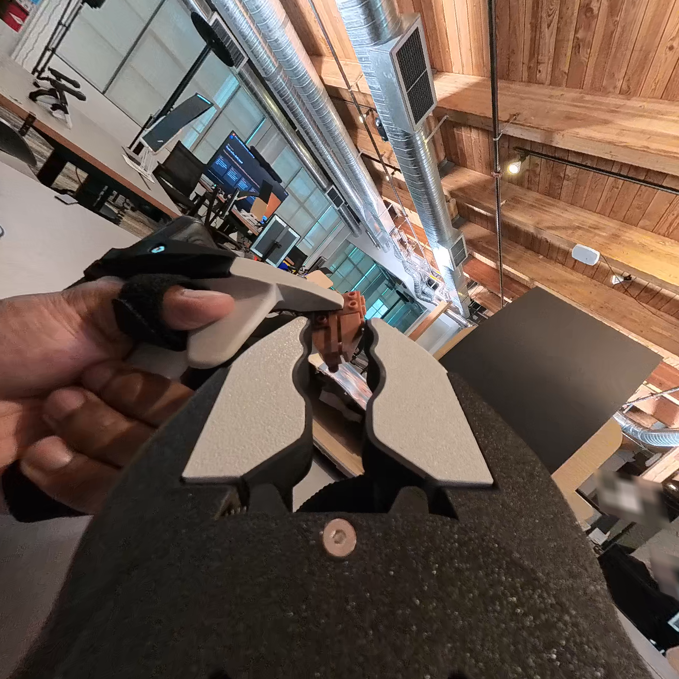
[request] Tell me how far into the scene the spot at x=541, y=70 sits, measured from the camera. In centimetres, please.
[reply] 233.9 centimetres
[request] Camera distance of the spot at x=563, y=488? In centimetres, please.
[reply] 49.4 centimetres
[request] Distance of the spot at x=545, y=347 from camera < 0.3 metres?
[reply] Nope
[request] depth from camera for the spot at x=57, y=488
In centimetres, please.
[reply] 10.8 centimetres
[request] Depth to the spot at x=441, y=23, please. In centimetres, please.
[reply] 261.1 centimetres
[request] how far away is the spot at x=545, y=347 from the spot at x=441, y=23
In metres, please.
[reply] 3.557 metres
